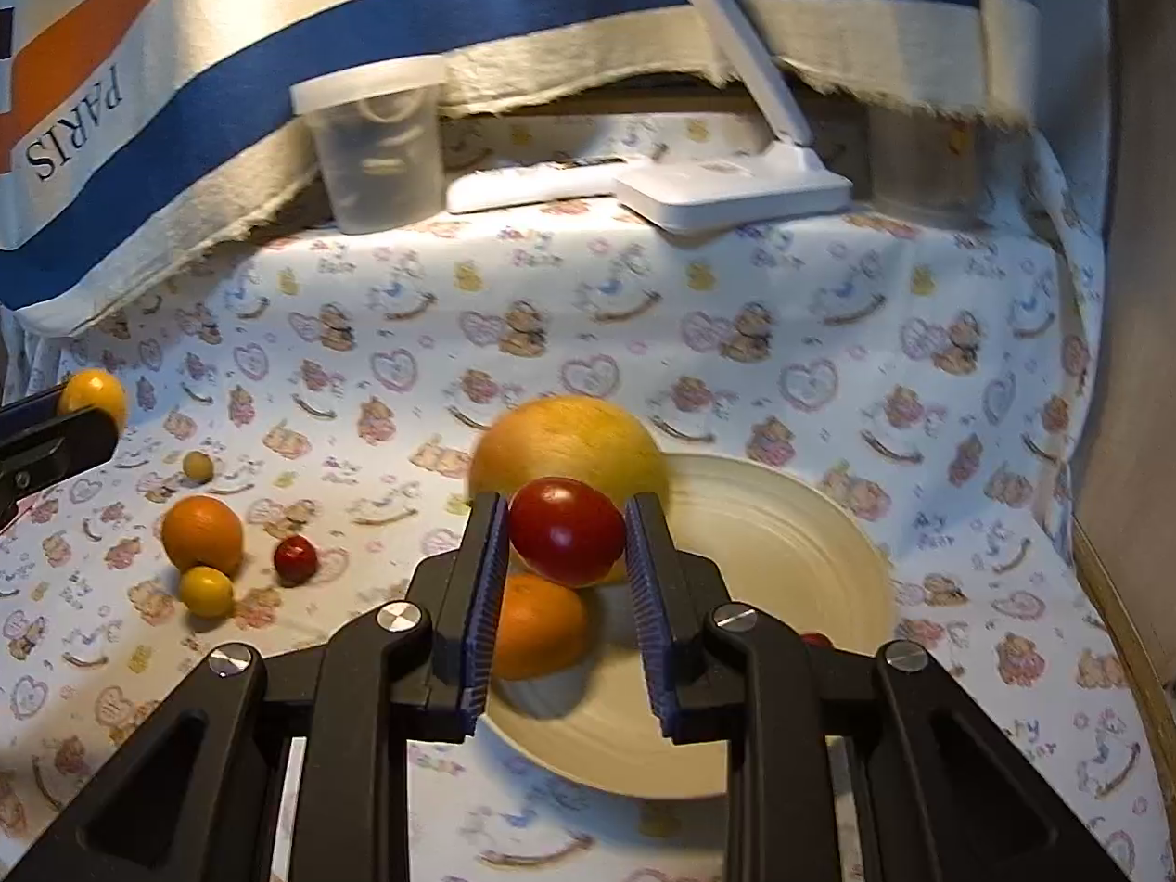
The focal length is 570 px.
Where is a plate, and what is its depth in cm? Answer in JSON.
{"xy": [789, 555], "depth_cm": 25.6}
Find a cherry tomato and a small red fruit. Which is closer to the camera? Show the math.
Cherry tomato: pixel (568, 533), depth ≈ 11.4 cm
Small red fruit: pixel (295, 558), depth ≈ 26.6 cm
Compare the depths: 11.4 < 26.6
Closer: cherry tomato
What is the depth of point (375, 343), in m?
0.363
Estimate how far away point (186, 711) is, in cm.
5.2
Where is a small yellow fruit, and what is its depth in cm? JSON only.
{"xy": [207, 593], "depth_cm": 23.4}
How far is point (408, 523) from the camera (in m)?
0.312
